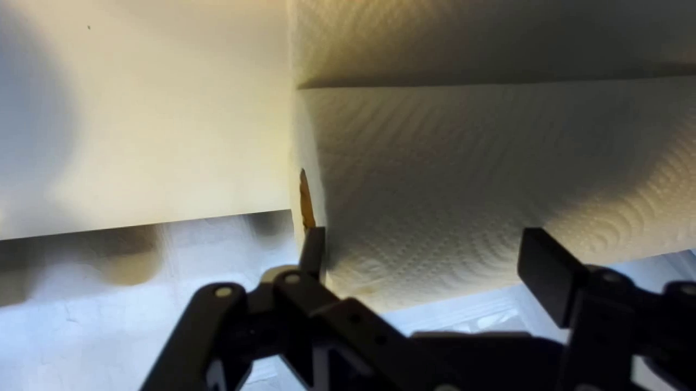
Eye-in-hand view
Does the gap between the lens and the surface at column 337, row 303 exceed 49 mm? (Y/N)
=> Y.
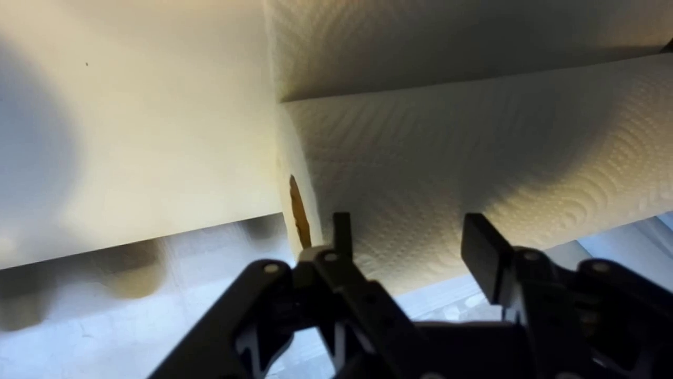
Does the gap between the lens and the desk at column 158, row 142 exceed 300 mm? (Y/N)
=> N.
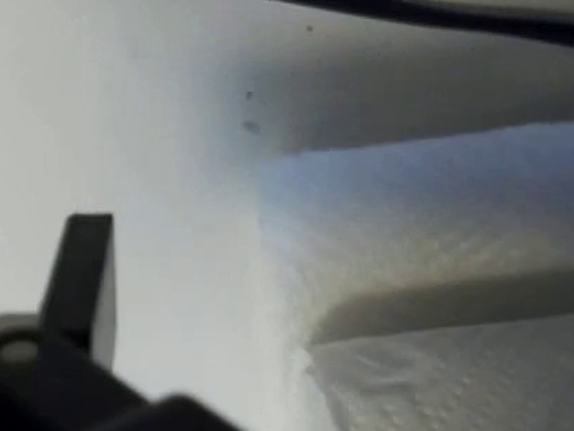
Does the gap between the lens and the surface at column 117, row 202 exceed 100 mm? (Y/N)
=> Y.
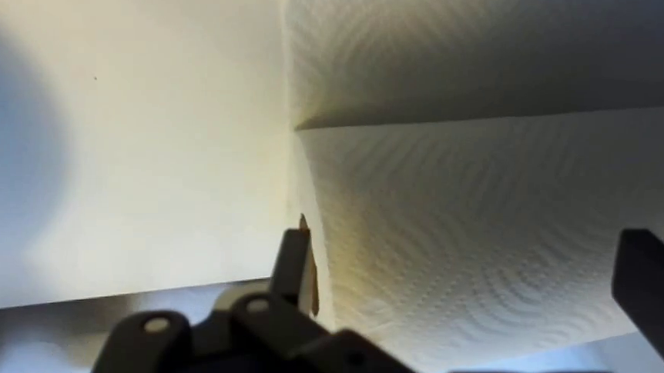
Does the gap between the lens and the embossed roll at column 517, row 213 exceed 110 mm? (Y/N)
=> Y.
